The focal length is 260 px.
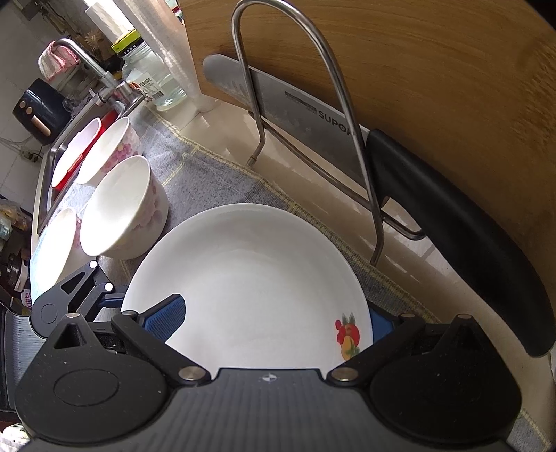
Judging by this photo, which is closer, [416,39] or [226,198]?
[416,39]

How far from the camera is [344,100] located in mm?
79

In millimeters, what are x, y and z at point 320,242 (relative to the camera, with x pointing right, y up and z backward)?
(25, -2, -130)

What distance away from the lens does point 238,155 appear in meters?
0.243

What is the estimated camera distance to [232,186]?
0.740ft

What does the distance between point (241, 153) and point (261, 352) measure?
0.596 feet

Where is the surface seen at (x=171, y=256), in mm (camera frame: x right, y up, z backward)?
(-67, -12, -166)

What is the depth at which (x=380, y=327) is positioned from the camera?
0.319ft

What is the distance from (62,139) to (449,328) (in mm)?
1186

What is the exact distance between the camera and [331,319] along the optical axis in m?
0.125

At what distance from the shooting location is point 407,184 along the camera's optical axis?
8.9cm

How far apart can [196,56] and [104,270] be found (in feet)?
0.803

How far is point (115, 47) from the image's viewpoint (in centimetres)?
25.0

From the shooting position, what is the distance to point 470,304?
0.399 feet

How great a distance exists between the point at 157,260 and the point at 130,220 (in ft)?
0.156

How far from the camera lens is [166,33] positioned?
7.87 inches

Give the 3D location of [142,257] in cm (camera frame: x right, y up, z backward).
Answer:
(-12.5, -1.9, -23.1)

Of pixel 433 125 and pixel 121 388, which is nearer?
pixel 121 388

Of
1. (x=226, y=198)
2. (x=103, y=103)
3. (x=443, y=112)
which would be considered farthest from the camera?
(x=103, y=103)

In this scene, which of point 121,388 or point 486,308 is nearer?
point 121,388

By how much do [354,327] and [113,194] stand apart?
254mm

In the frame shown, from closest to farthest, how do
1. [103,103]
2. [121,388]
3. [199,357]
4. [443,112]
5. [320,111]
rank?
[121,388], [443,112], [320,111], [199,357], [103,103]
